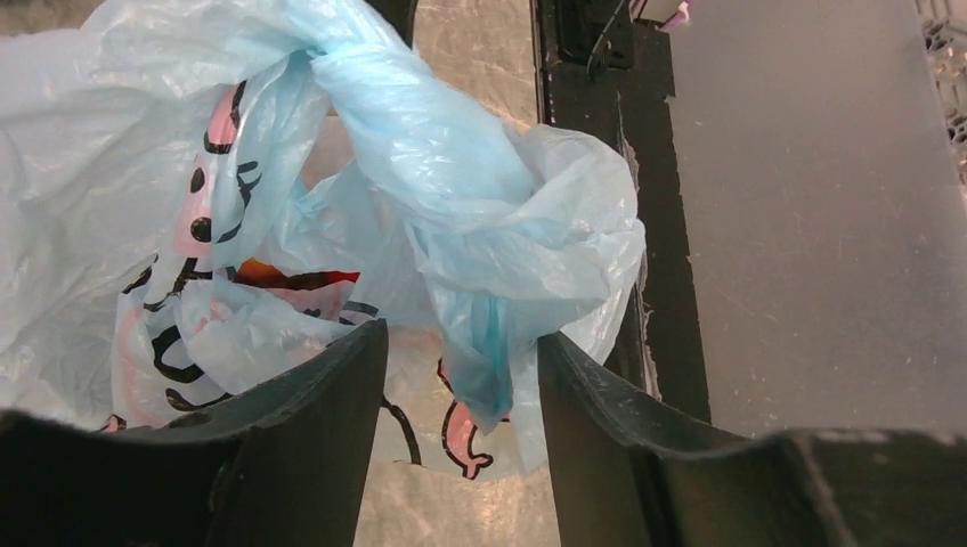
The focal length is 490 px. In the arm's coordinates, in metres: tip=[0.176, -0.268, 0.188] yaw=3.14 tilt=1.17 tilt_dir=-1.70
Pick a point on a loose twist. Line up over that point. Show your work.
Loose twist: pixel (456, 194)
Going straight down, the gripper lands at: (462, 334)
Gap right in the picture ≈ -0.011 m
Gap up in the picture ≈ 0.028 m
Picture right, in the arm's axes = (cos(yaw), sin(yaw)) = (cos(3.14), sin(3.14)) = (-1.000, 0.002)
Picture up, in the arm's axes = (-sin(yaw), cos(yaw)) = (-0.002, -1.000)
Move = gap right × picture right + gap up × picture up = -0.011 × (-1.000, 0.002) + 0.028 × (-0.002, -1.000) = (0.011, -0.028) m
New position = tip + move = (0.176, -0.268) + (0.011, -0.028) = (0.187, -0.296) m
Distance to move = √(0.011² + (-0.028)²) = 0.030 m
Lined up before moving (within 0.02 m)? 0.030 ≥ 0.02, so no
